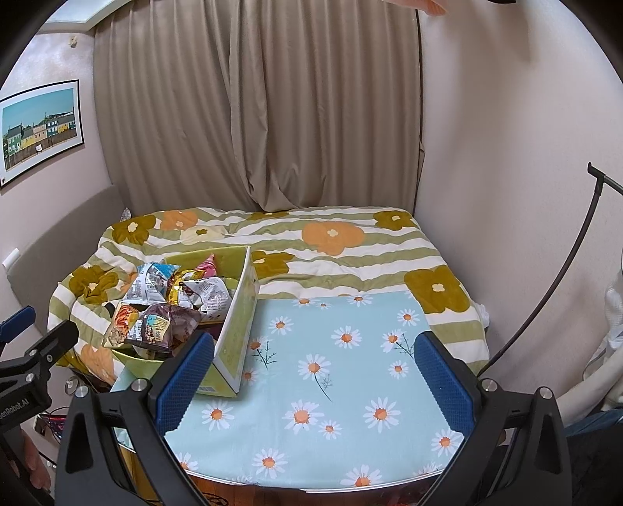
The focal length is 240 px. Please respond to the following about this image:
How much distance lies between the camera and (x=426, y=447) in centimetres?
26.0

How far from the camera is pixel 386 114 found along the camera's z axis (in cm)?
113.5

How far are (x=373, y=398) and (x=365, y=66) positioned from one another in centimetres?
148.3

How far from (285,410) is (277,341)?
15.0cm

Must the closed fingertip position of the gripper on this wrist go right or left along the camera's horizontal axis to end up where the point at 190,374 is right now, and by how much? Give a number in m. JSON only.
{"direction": "left", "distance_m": 0.052}

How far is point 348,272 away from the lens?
0.913m

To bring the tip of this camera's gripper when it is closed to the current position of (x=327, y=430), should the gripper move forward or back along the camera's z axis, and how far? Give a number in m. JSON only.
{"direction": "forward", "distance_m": 0.181}

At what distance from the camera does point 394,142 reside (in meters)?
1.219

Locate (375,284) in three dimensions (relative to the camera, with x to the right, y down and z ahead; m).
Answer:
(0.230, 0.067, 0.851)

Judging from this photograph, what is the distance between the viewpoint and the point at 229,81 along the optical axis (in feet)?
3.107

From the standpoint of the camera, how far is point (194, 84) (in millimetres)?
961

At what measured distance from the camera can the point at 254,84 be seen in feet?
3.052

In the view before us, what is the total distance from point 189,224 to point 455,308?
1.380 m

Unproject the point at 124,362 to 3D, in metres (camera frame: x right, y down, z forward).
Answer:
(-0.339, 0.175, 0.306)

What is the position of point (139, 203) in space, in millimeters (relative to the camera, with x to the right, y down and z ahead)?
(-1198, -435, 1311)

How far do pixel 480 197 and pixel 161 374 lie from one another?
1.063m

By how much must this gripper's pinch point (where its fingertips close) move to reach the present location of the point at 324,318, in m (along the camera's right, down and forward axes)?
(0.027, 0.076, 0.379)

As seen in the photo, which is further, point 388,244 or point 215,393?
point 388,244

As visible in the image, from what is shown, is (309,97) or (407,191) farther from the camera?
(407,191)

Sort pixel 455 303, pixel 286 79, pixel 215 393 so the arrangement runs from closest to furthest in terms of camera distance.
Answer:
pixel 215 393 → pixel 455 303 → pixel 286 79

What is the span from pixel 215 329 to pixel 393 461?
36.5 cm

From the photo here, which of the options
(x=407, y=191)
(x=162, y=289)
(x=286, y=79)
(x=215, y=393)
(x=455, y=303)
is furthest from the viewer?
(x=407, y=191)

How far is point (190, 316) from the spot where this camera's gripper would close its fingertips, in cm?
29.2

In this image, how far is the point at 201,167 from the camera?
4.289ft

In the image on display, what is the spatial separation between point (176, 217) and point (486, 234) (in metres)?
1.579

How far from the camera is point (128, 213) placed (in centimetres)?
128.7

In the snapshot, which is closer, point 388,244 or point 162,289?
point 162,289
